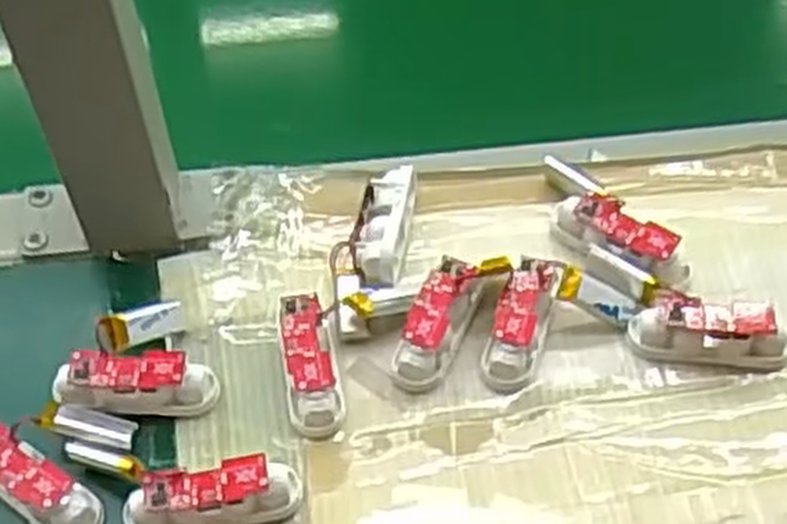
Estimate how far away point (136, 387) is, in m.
0.388
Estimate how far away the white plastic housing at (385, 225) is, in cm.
43.3
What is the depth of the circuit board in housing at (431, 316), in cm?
40.9
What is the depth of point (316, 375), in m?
0.389
